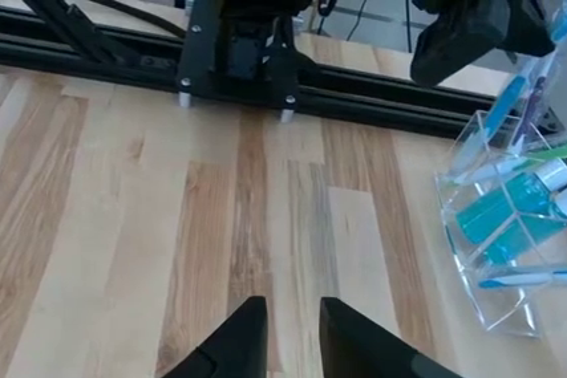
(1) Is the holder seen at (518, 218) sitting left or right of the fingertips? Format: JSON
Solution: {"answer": "right"}
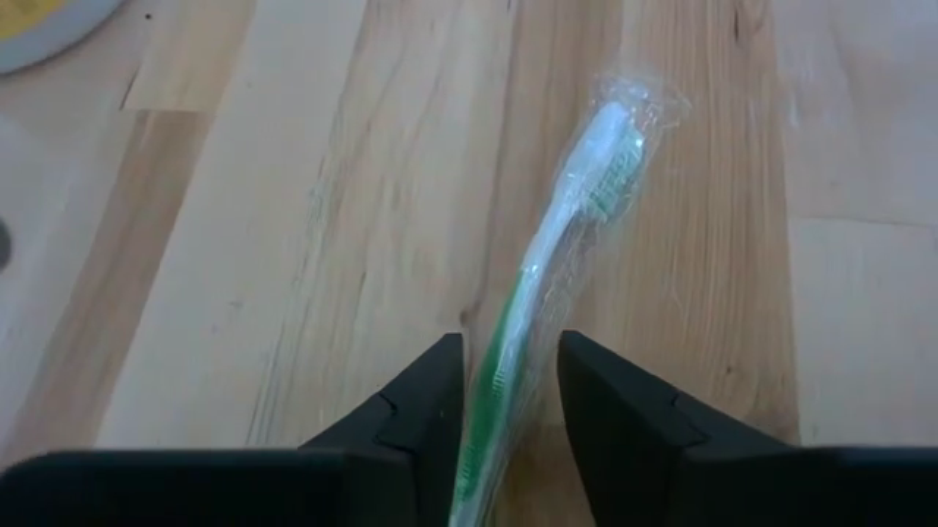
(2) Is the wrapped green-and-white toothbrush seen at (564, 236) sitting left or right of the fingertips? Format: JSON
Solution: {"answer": "right"}
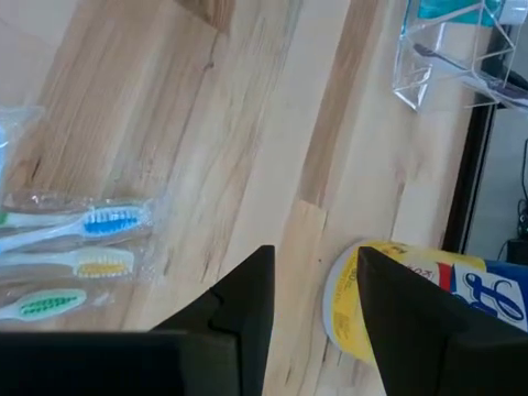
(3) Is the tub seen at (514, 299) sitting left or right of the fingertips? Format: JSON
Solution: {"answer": "right"}
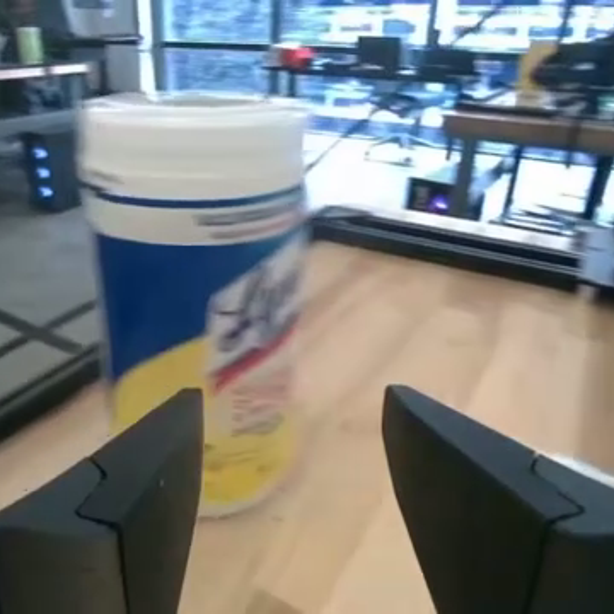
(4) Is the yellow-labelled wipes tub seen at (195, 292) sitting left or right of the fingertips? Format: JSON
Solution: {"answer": "left"}
